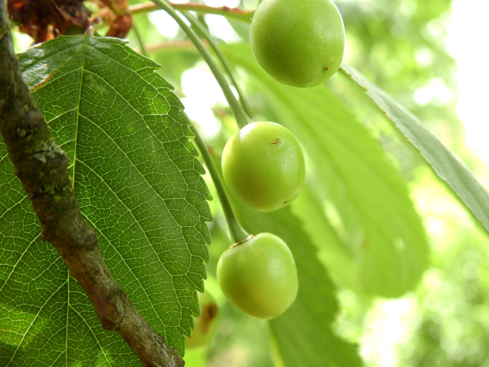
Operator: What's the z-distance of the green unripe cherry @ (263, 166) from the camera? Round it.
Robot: The depth is 10 cm.
